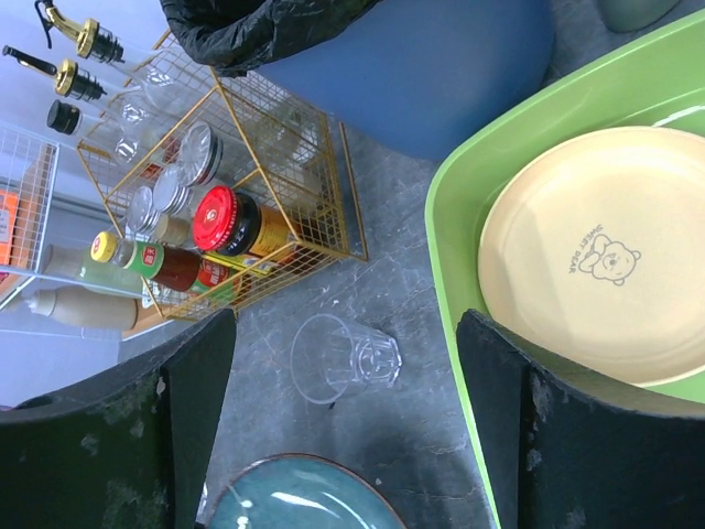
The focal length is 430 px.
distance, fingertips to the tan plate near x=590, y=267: 28 centimetres
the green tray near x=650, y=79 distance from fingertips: 30 centimetres
